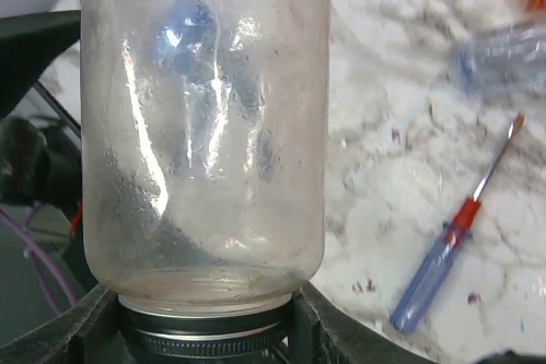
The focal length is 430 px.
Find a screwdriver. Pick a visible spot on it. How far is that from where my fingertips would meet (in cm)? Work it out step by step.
Where the fingertips would meet: at (213, 282), depth: about 14.9 cm
Screwdriver: at (437, 266), depth: about 33.6 cm
Ahead = object depth - fingertip depth = 33.6 - 14.9 = 18.7 cm
Right of the fingertips: about 16.9 cm
Down from the fingertips: about 1.2 cm
Distance = sqrt(ahead^2 + right^2 + down^2) = sqrt(18.7^2 + 16.9^2 + 1.2^2) = 25.2 cm
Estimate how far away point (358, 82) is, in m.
0.402
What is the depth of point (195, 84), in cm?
9.6
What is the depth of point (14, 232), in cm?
59.3
